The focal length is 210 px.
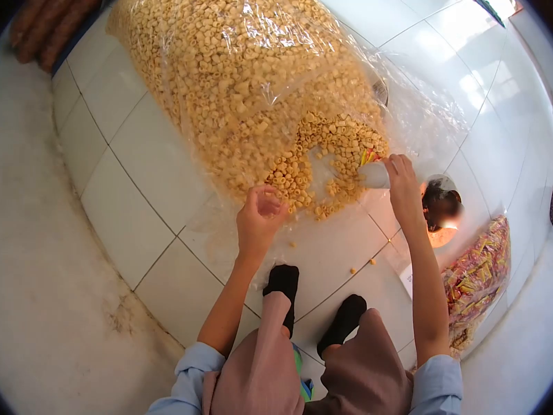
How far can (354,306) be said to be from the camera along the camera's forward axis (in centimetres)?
49.7

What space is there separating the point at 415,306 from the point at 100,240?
859mm

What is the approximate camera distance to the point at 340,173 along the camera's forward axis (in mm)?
480

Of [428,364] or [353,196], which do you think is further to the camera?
[353,196]

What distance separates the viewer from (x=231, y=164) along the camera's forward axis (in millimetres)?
406

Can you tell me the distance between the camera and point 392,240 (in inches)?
19.03

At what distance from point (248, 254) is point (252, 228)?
0.141 ft

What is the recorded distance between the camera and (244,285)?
0.328 metres

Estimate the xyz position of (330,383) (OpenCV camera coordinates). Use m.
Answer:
(0.105, 0.333, 0.290)

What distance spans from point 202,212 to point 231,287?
16.8cm

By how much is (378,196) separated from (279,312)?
0.333 m

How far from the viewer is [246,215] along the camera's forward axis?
1.087 ft

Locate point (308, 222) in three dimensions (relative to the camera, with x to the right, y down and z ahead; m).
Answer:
(0.070, 0.033, 0.470)

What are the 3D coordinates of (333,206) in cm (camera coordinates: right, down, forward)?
(12.7, -0.2, 46.2)

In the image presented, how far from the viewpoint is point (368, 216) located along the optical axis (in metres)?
0.471

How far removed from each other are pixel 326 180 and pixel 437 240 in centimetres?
36.5

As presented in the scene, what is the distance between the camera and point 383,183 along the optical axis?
0.420 meters

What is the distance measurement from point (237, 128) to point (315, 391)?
0.774 m

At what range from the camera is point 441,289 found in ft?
0.746
